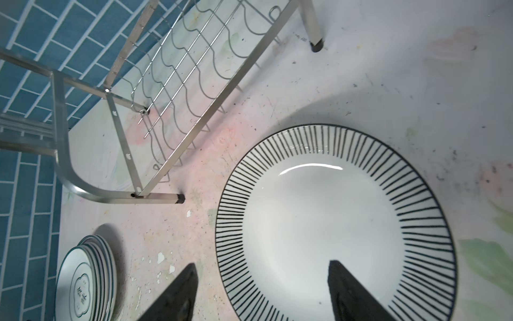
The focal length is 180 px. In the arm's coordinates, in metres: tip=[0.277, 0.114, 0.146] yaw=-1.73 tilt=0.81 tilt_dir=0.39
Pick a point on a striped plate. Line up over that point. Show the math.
Striped plate: at (333, 222)
Going straight down, the gripper lands at: (312, 236)
Offset right in the image ≈ 0.023 m
Offset up in the image ≈ 0.015 m
Image right, in the arm's axes = (cos(yaw), sin(yaw)) = (cos(-1.73), sin(-1.73)) = (-0.159, -0.987)
Image up, in the arm's axes = (-sin(yaw), cos(yaw)) = (0.987, -0.159)
Move = offset right × image right + offset up × image up = 0.023 × (-0.159, -0.987) + 0.015 × (0.987, -0.159) = (0.011, -0.025) m
Goal = tip + move = (0.277, 0.114) + (0.011, -0.025) = (0.288, 0.089) m
Distance to move = √(0.011² + (-0.025)²) = 0.027 m
Lined up already (within 0.02 m)? 0.027 ≥ 0.02, so no
